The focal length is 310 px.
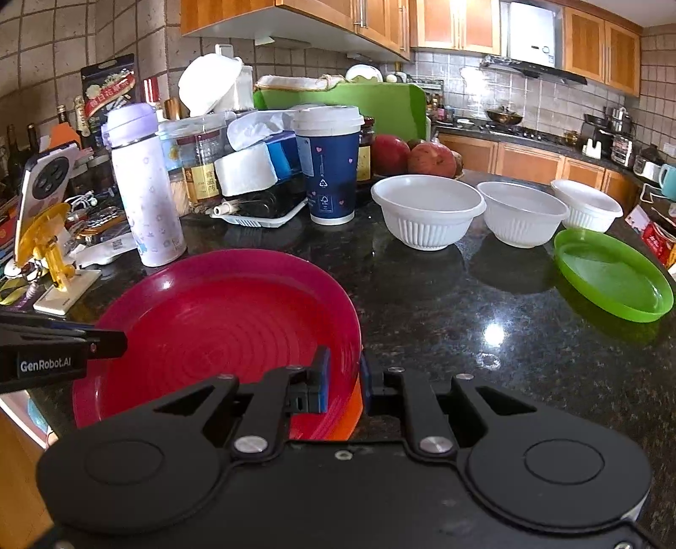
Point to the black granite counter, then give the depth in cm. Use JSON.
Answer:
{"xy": [464, 338], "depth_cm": 23.9}

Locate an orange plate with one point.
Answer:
(348, 415)

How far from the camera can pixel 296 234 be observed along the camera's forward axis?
392mm

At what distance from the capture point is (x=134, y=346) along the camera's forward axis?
165mm

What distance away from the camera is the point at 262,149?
0.37 metres

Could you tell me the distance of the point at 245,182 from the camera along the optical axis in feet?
1.31

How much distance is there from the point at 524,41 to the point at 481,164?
48.60 inches

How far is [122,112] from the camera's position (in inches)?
9.36

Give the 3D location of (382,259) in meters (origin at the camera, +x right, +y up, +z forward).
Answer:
(0.039, 0.020, 0.339)

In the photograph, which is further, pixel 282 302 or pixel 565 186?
pixel 565 186

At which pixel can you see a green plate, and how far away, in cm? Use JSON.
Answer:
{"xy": [612, 275], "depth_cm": 29.7}

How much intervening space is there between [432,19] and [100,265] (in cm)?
287.2

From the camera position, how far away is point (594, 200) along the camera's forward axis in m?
0.40

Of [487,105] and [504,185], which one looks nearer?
[504,185]

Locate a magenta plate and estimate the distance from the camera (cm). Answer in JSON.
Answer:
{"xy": [228, 330], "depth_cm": 17.9}

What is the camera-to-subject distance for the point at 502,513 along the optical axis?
3.5cm

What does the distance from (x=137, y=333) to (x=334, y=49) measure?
1.93 m

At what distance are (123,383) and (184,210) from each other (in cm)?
37.6

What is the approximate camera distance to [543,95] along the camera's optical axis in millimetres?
2178

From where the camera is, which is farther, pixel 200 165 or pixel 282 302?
pixel 200 165

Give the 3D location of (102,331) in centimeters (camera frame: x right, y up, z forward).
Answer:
(-14.8, -3.2, 14.7)
